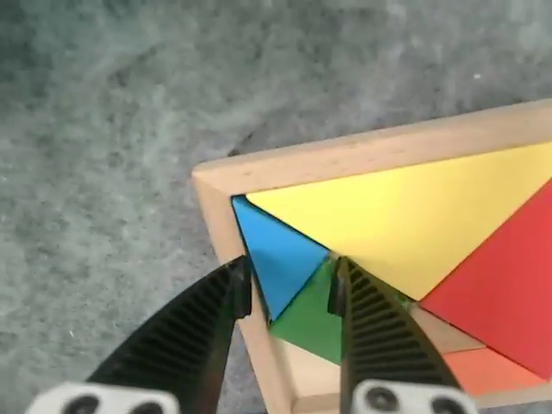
Tell me: the spot at pixel (280, 374) or the tray at (345, 159), which is nearer the camera? Answer: tray at (345, 159)
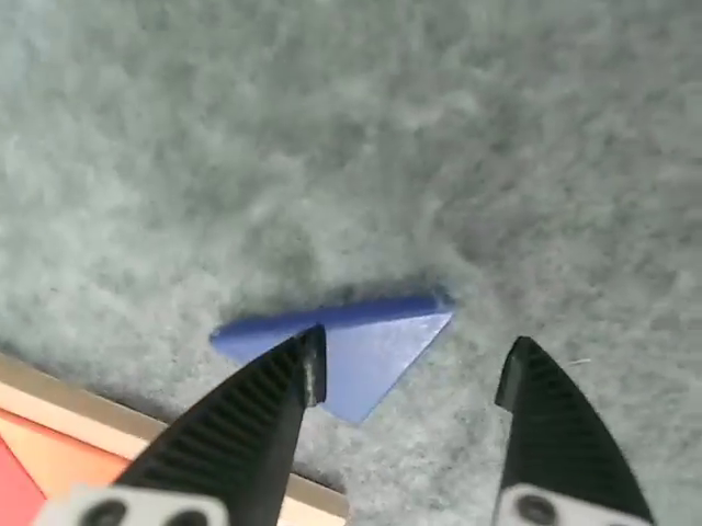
Tell me: the spot at pixel (278, 400) or the spot at pixel (33, 323), which is nearer the camera? Answer: spot at pixel (278, 400)
